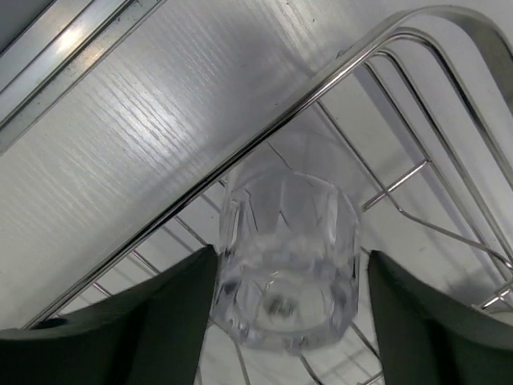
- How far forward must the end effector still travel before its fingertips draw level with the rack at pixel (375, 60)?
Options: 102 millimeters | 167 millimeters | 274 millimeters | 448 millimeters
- 102 millimeters
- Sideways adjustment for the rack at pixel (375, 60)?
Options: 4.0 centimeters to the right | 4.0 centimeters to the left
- 4.0 centimeters to the right
